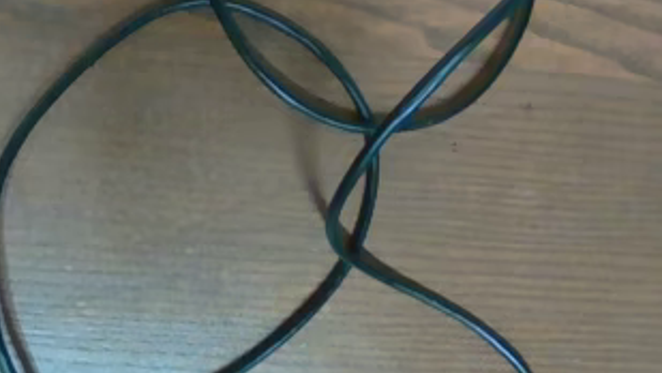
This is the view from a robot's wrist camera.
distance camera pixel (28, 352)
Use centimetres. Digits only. 24.0
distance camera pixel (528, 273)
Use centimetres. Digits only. 30.6
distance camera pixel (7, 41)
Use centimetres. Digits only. 24.4
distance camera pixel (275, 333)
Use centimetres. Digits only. 26.9
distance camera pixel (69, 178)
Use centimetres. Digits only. 24.9
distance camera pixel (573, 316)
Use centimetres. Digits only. 31.1
